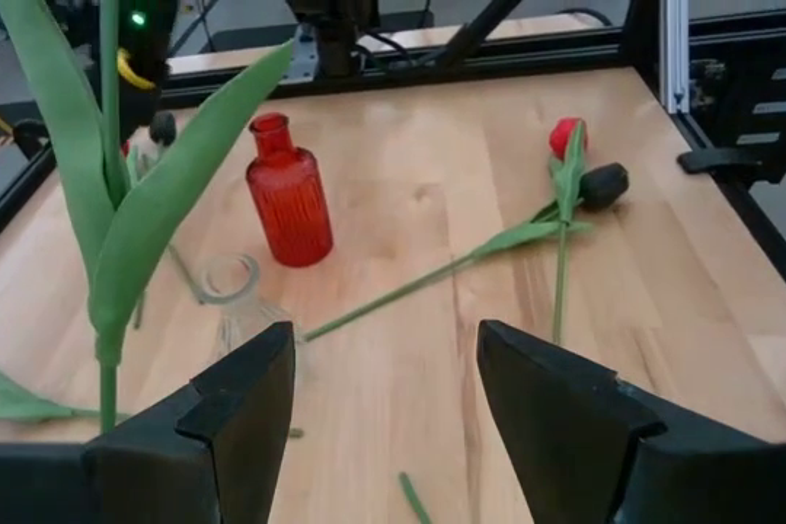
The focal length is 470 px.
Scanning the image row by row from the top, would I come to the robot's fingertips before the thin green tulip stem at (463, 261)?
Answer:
no
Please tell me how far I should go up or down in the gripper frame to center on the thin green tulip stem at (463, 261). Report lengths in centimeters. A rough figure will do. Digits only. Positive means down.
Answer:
+7
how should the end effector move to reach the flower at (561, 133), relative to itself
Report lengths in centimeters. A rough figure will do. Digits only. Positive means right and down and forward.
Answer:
+20, -2, +37
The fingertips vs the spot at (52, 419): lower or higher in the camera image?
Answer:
higher
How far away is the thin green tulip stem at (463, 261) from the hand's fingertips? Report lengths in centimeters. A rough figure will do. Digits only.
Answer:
30
